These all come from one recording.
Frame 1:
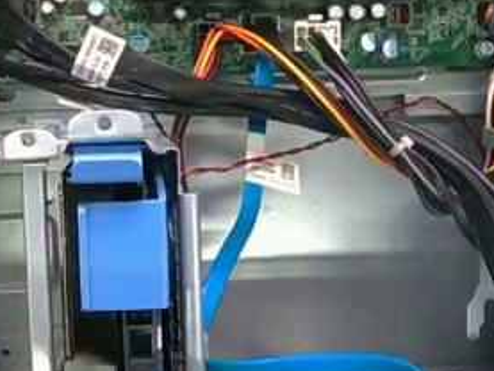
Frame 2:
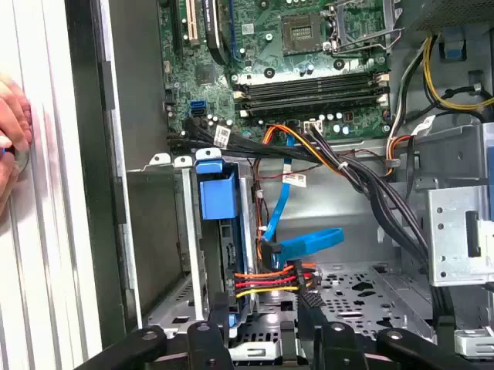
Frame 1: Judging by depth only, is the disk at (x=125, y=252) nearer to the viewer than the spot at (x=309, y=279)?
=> yes
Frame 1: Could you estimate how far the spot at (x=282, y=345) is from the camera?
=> 34.7 centimetres or so.
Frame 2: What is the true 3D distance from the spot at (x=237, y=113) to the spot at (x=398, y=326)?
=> Looks like 25.2 centimetres.
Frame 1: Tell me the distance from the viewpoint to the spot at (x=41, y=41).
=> 23.2 centimetres or so.
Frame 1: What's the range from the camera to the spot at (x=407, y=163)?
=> 26.2 centimetres or so.
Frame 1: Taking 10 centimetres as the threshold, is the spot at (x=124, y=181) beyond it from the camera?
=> yes
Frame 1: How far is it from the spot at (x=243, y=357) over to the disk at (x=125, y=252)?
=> I'd say 19.0 centimetres.
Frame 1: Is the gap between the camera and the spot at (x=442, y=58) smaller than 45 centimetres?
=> yes
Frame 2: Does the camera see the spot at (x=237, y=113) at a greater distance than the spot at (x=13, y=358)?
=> no
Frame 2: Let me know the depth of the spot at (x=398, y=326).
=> 22.4 centimetres or so.
